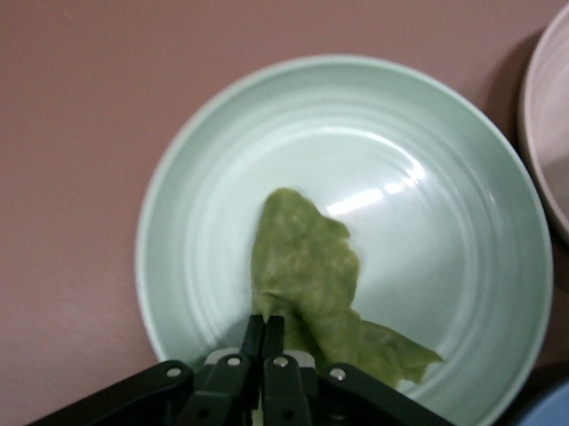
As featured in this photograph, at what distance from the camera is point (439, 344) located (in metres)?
0.18

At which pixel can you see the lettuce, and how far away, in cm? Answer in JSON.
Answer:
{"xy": [308, 266], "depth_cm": 16.6}

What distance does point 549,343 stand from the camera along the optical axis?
0.19m

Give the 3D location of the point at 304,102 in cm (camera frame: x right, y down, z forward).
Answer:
(0.9, -6.2, 18.5)

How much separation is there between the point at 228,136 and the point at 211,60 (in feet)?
0.18

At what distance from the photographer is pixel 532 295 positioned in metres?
0.17

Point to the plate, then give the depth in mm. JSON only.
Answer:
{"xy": [204, 177], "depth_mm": 177}

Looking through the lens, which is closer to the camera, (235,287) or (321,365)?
(321,365)

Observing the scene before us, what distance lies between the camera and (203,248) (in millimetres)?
176

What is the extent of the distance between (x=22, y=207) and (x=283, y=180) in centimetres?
14.0

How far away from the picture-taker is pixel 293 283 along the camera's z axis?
0.534 feet

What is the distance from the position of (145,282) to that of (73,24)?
0.16m

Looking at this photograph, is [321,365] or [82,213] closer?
[321,365]

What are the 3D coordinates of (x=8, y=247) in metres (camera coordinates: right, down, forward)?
(-0.146, 0.016, 0.179)

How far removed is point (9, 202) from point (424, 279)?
225mm

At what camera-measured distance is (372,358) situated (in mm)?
163

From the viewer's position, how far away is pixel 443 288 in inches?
7.23

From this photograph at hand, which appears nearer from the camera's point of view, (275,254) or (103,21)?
(275,254)

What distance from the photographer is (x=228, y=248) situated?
0.18 metres
